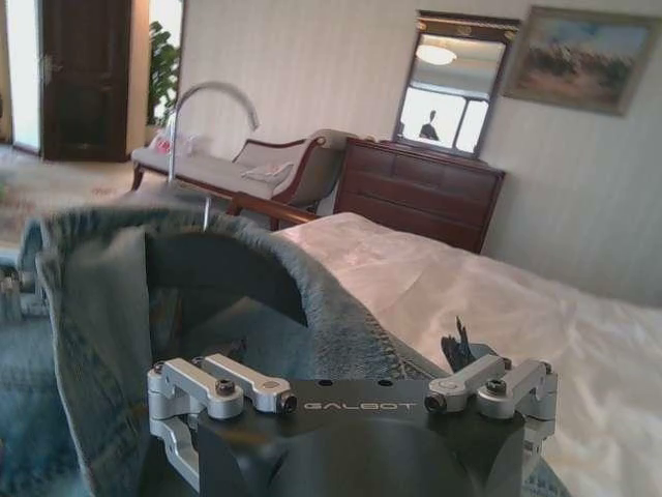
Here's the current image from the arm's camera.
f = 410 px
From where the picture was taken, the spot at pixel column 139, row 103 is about 4.47 m away.
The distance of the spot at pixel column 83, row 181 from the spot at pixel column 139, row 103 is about 1.46 m.
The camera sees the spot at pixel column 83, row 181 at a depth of 3.46 m.
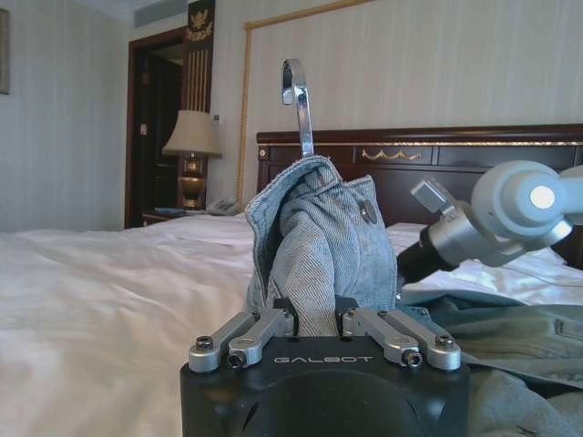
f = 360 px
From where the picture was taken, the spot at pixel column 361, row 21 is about 2.09 m away.
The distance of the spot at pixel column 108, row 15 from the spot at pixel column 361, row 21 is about 2.44 m.
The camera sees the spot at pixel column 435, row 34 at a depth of 1.89 m.
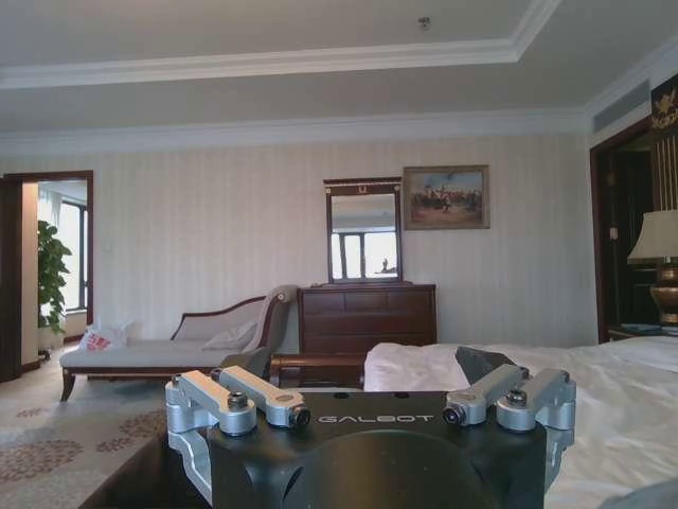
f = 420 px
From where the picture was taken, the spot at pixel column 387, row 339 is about 3.40 m away.
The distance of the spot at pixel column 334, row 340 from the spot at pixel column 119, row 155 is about 2.67 m.
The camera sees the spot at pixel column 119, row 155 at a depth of 3.94 m.
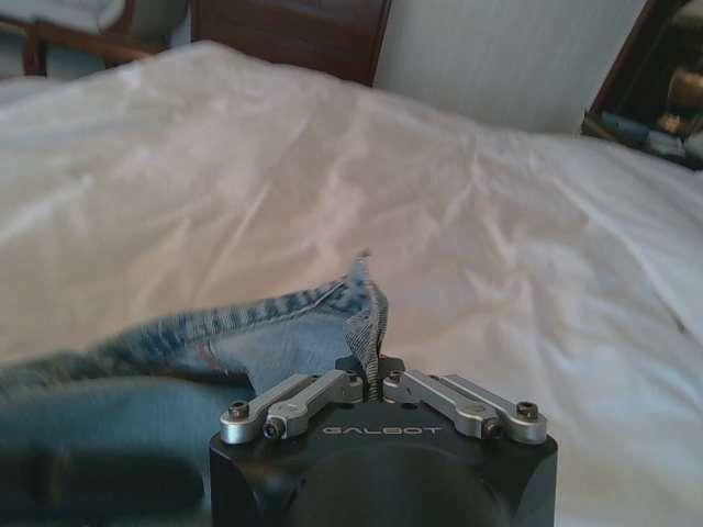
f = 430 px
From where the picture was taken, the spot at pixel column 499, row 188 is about 0.87 m away.
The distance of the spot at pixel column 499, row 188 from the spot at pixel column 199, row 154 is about 0.58 m.
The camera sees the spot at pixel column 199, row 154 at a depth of 0.67 m.
